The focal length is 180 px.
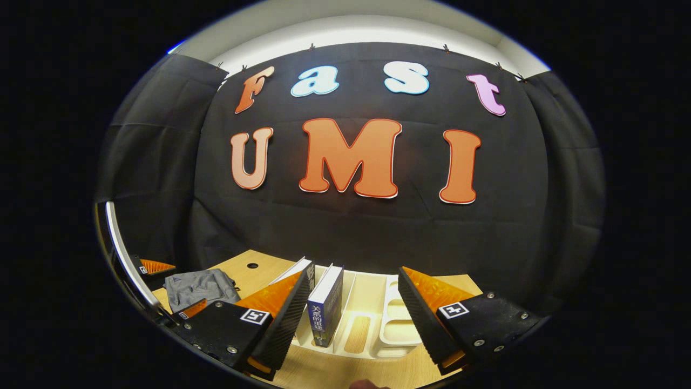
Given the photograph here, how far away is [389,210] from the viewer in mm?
579

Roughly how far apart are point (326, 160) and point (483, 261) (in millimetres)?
814

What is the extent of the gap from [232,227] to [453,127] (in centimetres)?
113.5

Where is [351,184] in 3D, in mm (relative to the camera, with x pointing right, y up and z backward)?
(16, 57, -585)

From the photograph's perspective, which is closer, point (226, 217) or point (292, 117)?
point (292, 117)

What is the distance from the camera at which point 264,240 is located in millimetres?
751

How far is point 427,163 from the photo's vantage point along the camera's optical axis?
521 millimetres

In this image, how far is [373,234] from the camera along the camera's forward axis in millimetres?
614

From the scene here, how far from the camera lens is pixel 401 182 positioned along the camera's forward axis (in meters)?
0.549

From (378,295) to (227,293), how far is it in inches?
18.21

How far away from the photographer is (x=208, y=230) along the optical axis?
774 mm

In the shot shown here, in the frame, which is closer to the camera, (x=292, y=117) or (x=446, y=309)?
(x=446, y=309)

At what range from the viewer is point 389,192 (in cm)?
56.2

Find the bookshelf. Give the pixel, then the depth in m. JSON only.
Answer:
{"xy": [397, 324], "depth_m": 0.250}

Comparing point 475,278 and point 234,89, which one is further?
point 234,89

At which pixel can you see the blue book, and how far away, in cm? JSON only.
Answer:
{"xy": [324, 308], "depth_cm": 22.2}

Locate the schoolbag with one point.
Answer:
(200, 287)

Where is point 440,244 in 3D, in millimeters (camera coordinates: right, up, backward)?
(355, -194, -567)

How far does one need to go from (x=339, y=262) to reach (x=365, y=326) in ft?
1.166

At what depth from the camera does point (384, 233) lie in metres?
0.603
